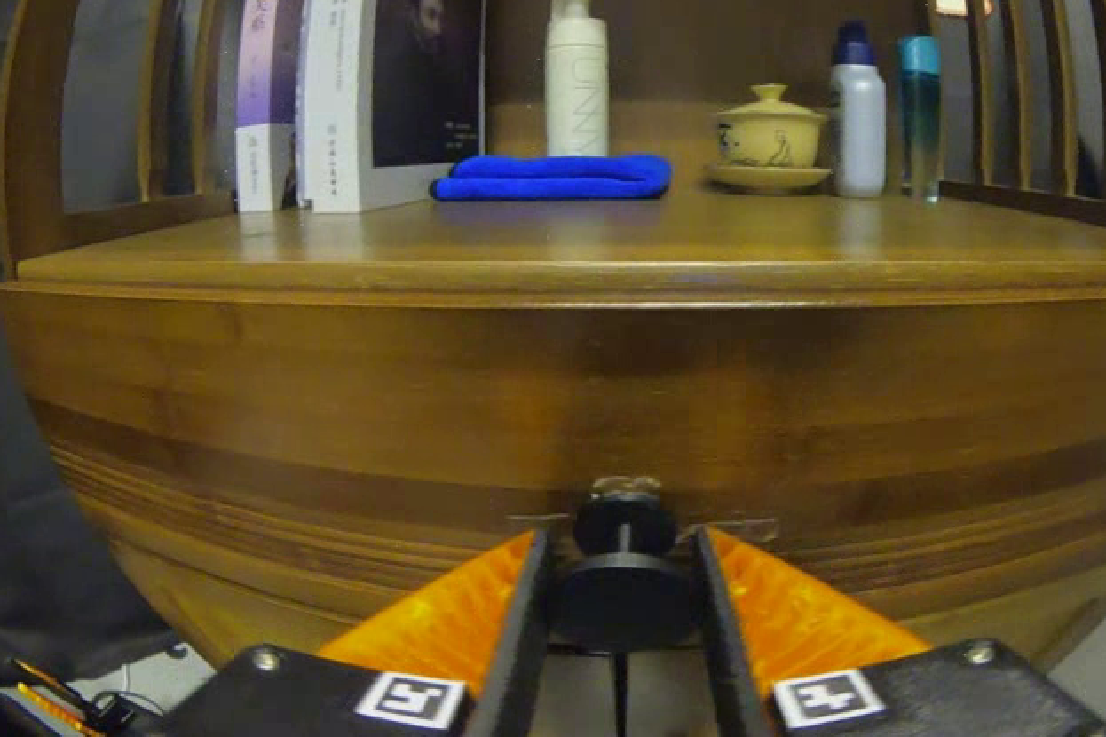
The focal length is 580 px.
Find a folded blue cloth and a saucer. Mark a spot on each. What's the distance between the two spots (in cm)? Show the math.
Folded blue cloth: pixel (551, 176), depth ≈ 33.7 cm
Saucer: pixel (771, 182), depth ≈ 35.6 cm
Difference in the image plane ≈ 13.7 cm
Depth difference = 35.6 − 33.7 = 1.9 cm
Straight-line distance = √(difference in the image plane² + depth difference²) = √(13.7² + 1.9²) = 13.8 cm
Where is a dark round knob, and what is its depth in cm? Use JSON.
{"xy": [625, 579], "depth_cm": 11.3}
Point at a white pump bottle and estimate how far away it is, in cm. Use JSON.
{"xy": [577, 64], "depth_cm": 35.9}
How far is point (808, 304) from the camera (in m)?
0.139
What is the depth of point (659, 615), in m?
0.113
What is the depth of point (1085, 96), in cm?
23.9
